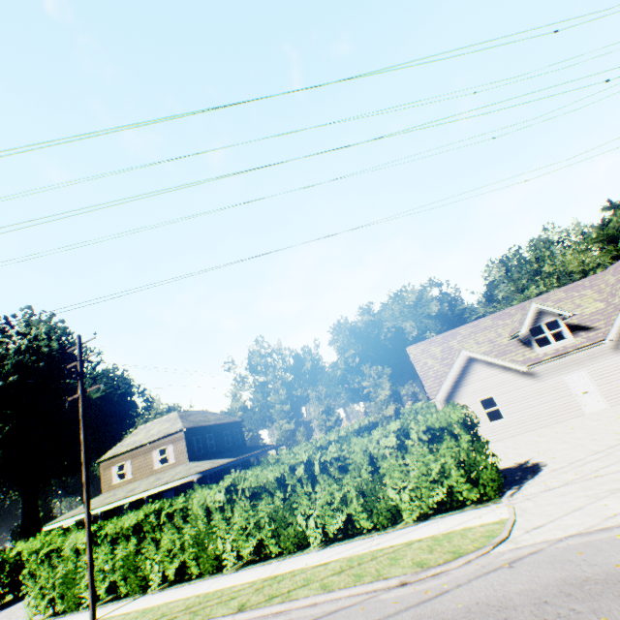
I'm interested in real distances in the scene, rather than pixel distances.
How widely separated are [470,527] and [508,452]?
8474mm

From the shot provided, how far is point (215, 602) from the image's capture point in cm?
978

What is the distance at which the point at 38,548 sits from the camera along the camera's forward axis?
49.7ft

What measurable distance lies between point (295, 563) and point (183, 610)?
3774 millimetres

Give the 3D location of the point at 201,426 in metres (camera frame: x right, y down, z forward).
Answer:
(-10.68, 11.44, 30.38)

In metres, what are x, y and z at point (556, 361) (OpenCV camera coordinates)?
(14.87, 3.13, 18.70)

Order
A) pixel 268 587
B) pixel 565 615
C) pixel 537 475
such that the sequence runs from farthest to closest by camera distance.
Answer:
pixel 537 475 > pixel 268 587 > pixel 565 615

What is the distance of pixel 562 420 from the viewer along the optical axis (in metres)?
17.9

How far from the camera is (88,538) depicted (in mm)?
12852

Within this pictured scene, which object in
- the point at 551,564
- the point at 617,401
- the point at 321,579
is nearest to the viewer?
the point at 551,564

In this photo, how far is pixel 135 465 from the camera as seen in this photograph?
96.6ft

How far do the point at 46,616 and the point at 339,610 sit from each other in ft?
57.5

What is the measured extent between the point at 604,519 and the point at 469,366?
13.6 meters

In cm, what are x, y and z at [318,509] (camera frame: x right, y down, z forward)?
(31, 740, 1152)

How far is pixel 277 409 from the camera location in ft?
241

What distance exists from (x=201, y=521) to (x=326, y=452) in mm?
6195

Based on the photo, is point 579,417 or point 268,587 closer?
point 268,587

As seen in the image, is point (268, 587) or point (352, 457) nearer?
point (268, 587)

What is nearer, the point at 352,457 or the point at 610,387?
the point at 352,457

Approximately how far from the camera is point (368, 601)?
725 centimetres

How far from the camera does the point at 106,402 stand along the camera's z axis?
45594 millimetres

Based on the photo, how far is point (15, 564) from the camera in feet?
74.7

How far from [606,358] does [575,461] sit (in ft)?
34.3
